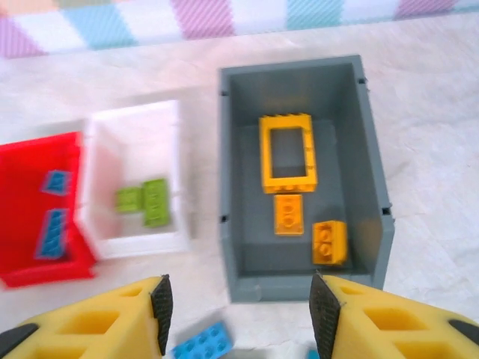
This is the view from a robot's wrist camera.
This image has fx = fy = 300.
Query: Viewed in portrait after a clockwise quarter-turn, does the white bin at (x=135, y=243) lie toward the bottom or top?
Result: top
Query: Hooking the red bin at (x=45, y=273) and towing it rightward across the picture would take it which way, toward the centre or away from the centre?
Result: toward the centre
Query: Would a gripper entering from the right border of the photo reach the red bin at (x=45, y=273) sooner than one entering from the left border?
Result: no
